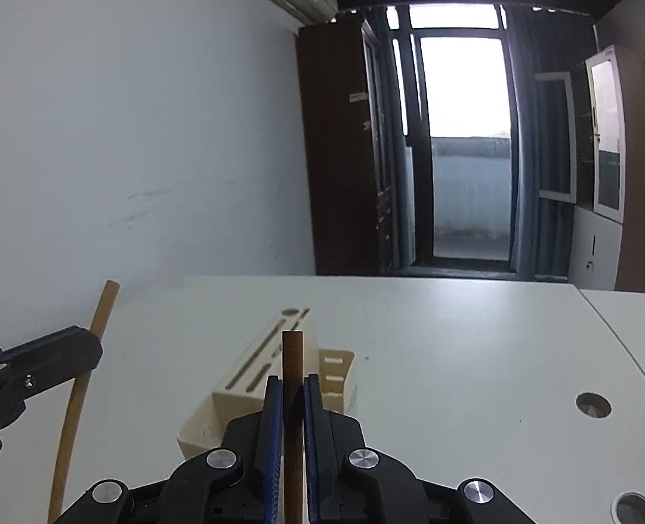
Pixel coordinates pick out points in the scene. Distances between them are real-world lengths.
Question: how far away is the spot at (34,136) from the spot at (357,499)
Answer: ~0.909 meters

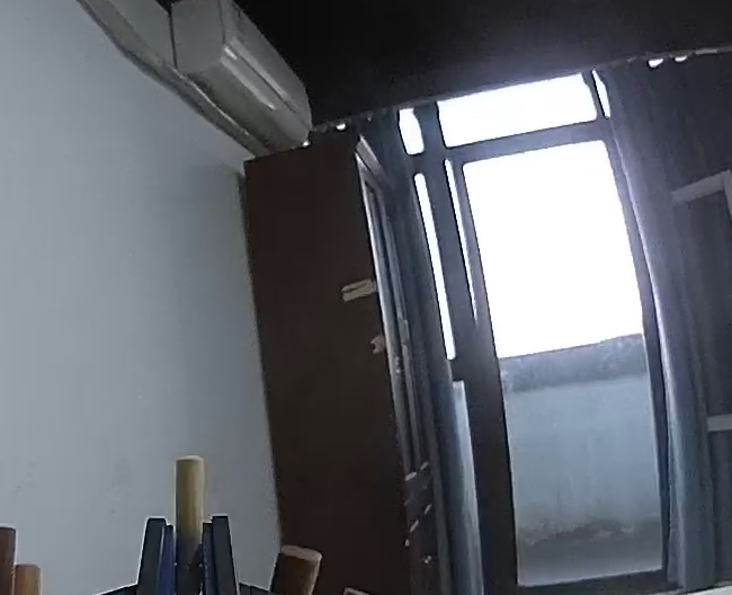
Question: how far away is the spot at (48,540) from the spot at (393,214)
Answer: ~1.856 meters

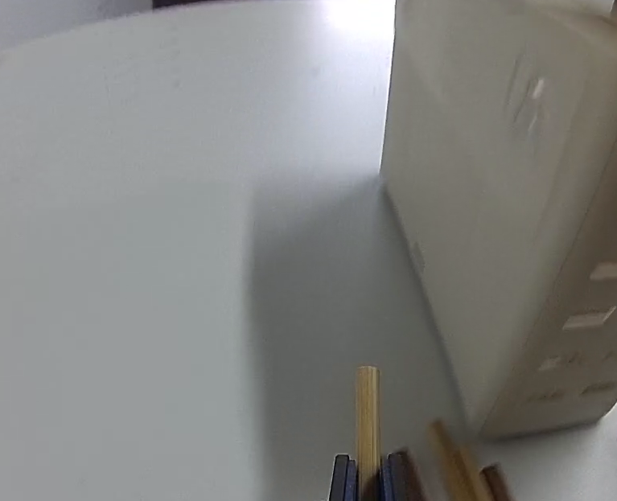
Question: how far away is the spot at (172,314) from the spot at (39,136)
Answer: ~0.268 meters

